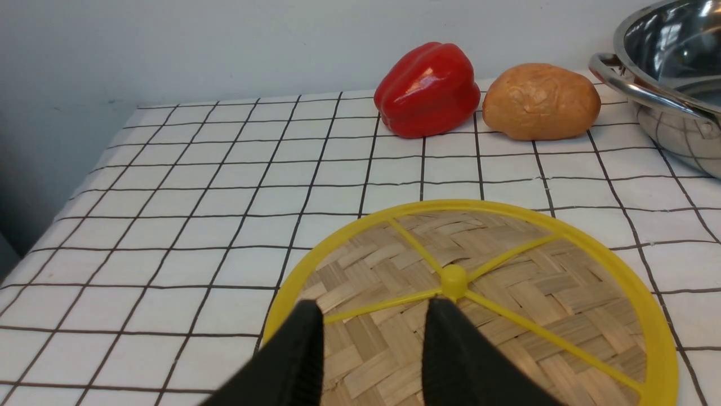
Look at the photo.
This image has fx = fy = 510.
Would you say the spot at pixel (49, 279) sits under 8 in away from the camera?
[1] Yes
[2] No
[2]
Would you say the spot at pixel (422, 186) sits under 30 in away from the camera?
[1] Yes
[2] No
[1]
Would you say the spot at pixel (266, 161) sits under 8.7 in away from the camera?
[1] No
[2] Yes
[1]
Would you say the spot at pixel (424, 19) sits under 45 in away from the camera?
[1] Yes
[2] No
[1]
Would you say the spot at pixel (664, 303) sits under 7 in away from the camera?
[1] Yes
[2] No
[2]
Would you say the spot at pixel (373, 66) sits under 40 in away from the camera?
[1] Yes
[2] No
[1]
